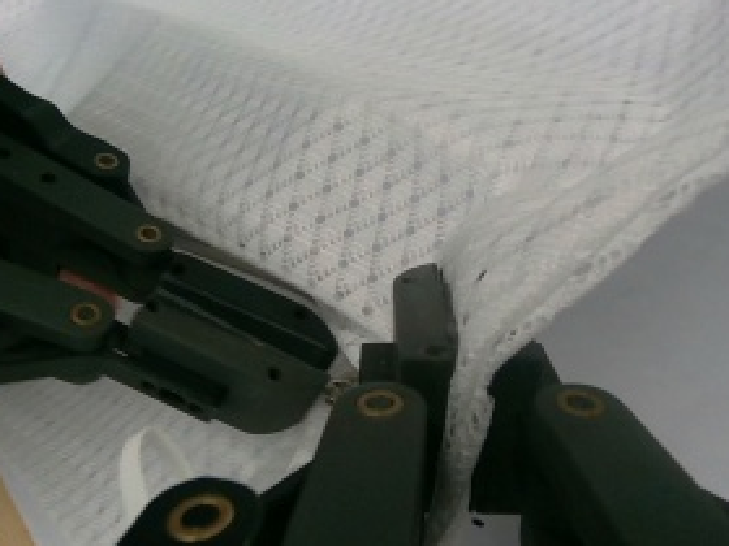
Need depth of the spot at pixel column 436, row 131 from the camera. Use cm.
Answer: 14.5
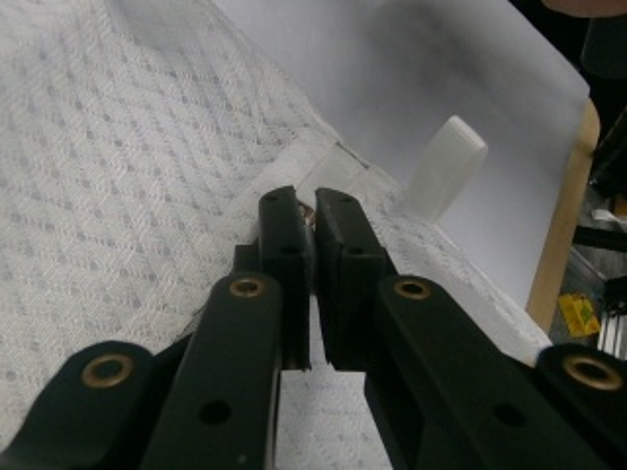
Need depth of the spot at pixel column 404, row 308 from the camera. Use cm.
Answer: 7.2
